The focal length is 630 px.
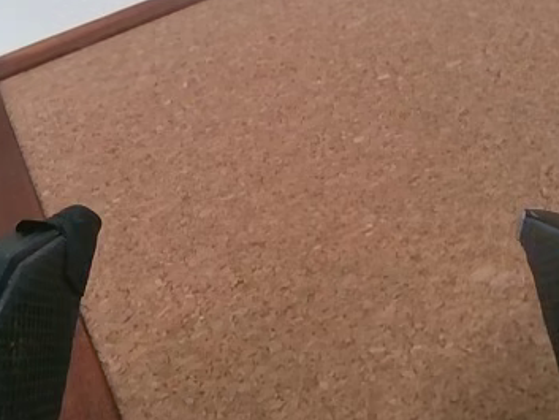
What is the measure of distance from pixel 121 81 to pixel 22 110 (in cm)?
4.1

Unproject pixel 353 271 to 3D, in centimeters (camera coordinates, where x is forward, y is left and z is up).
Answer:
(16.6, -1.9, -1.6)

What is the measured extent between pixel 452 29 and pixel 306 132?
0.08 metres

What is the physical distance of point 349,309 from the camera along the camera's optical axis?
15.8cm

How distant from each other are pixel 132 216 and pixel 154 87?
71mm

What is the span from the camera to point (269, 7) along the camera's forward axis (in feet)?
0.91

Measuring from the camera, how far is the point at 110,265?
17.9 cm

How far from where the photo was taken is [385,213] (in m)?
0.18

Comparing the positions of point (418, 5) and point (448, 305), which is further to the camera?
point (418, 5)

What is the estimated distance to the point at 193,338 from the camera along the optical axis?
158mm

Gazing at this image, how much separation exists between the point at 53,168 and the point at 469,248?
0.14 metres

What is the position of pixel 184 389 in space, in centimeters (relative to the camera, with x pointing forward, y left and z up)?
(14.8, 2.2, -4.2)

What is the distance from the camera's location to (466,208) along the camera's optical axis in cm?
17.6

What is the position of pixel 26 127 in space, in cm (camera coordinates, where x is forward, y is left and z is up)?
(23.6, 9.8, 3.2)

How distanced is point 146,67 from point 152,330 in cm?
13.2

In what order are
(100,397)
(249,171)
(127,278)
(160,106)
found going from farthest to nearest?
(160,106) > (249,171) > (127,278) > (100,397)

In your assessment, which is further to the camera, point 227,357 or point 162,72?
point 162,72

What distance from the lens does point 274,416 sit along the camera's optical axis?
5.53 inches

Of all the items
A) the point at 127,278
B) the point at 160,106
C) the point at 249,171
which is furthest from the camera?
the point at 160,106

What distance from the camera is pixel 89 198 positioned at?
201mm

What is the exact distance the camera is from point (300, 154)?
0.664 ft

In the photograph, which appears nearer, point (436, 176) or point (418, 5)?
point (436, 176)
